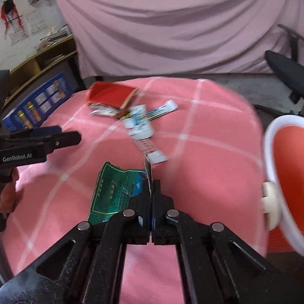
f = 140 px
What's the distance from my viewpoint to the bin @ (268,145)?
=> It's about 0.156 metres away.
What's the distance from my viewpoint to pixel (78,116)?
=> It's about 0.233 metres away.
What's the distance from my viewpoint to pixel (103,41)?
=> It's about 0.778 metres away.
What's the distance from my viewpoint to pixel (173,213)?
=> It's about 0.077 metres away.
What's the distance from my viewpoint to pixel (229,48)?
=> It's about 0.603 metres away.
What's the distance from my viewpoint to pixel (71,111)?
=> It's about 0.252 metres away.
